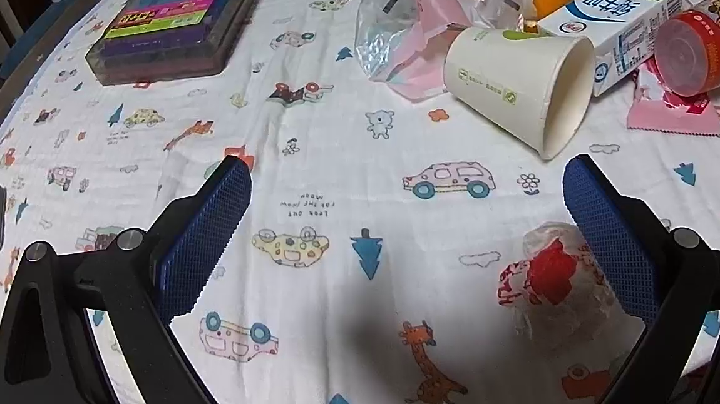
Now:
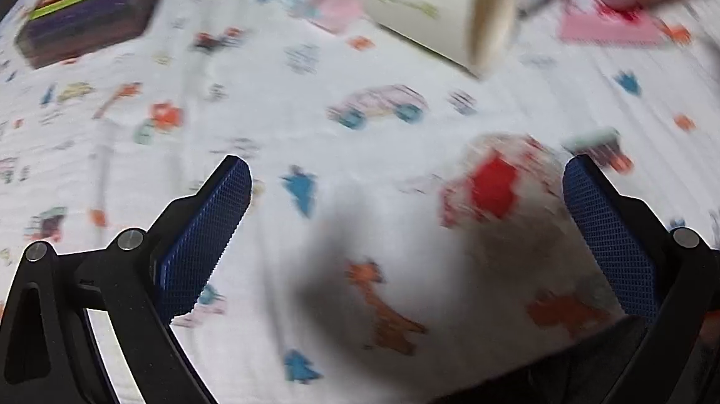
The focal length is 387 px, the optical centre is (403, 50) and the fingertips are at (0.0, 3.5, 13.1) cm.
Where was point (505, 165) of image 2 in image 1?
[564, 255]
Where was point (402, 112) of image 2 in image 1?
[472, 188]
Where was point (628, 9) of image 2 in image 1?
[694, 98]
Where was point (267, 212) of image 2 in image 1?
[330, 266]
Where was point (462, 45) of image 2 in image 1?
[536, 131]
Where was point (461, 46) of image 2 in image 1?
[534, 132]
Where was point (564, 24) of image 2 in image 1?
[632, 111]
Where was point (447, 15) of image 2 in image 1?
[524, 102]
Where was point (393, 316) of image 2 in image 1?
[438, 376]
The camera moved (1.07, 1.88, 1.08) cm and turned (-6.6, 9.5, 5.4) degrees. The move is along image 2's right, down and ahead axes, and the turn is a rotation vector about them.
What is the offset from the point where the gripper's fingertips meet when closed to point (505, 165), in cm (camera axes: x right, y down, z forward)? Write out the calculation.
Match in image 1: (564, 255)
Lens distortion: too large to triangulate
Estimated depth ≈ 14.5 cm
Right of the camera ≈ 4.1 cm
Down from the camera ≈ 4.6 cm
Offset = (right, down, depth) - fingertips = (4.1, 4.6, 14.5) - (0.0, 3.5, 13.1) = (4.1, 1.1, 1.4) cm
Between the fingers? maybe
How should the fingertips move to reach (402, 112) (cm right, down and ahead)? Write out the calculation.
Match in image 1: (472, 188)
Lens distortion: too large to triangulate
Estimated depth ≈ 22.2 cm
Right of the camera = (x - centre x) × depth / focal length = (402 - 403) × 22.2 / 387 = -0.1 cm
Down from the camera = (y - centre y) × depth / focal length = (112 - 50) × 22.2 / 387 = 3.6 cm
Offset = (right, down, depth) - fingertips = (-0.1, 3.6, 22.2) - (0.0, 3.5, 13.1) = (-0.1, 0.1, 9.1) cm
Between the fingers? no
